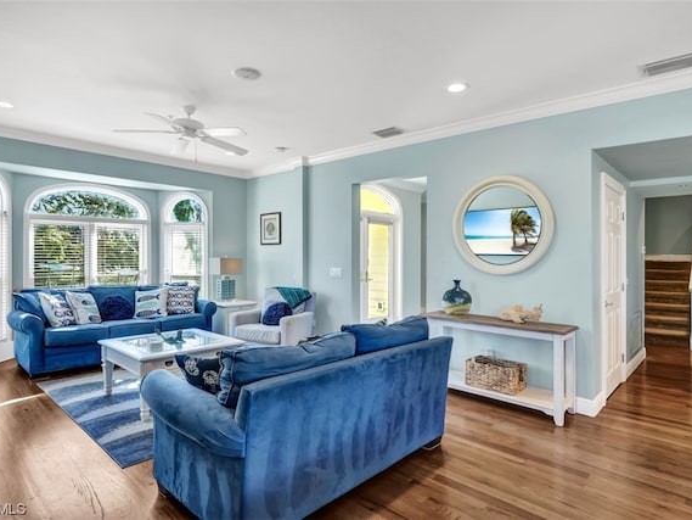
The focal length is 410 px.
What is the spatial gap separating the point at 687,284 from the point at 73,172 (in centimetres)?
967

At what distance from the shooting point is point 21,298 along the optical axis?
15.0ft

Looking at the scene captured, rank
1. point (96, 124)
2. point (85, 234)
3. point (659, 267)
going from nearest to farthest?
1. point (96, 124)
2. point (85, 234)
3. point (659, 267)

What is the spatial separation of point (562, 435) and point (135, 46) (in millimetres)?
4077

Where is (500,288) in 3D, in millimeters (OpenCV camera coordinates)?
(1491, 271, 4028)

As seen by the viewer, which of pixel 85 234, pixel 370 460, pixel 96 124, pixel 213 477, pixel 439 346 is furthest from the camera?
pixel 85 234

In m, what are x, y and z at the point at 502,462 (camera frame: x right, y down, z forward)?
(1.02, 1.32, 2.72)

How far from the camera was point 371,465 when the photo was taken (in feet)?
7.75

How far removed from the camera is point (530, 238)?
12.6 feet

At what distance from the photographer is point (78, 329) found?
449 centimetres

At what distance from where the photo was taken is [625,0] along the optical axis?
2228 millimetres

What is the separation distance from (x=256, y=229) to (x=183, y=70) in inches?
149

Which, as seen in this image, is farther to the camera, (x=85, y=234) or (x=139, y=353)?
(x=85, y=234)

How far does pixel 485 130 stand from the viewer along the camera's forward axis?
4.10m

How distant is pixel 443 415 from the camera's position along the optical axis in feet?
9.62

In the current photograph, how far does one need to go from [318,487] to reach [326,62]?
8.75ft

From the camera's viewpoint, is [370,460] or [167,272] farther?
[167,272]

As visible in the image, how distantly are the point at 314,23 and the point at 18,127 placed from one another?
387 cm

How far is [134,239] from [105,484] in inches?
184

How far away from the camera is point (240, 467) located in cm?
176

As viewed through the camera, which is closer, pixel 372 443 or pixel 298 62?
pixel 372 443

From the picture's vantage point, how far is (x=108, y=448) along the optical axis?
2770 millimetres

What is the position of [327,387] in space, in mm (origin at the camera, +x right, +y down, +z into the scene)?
(-93, 637, 2049)
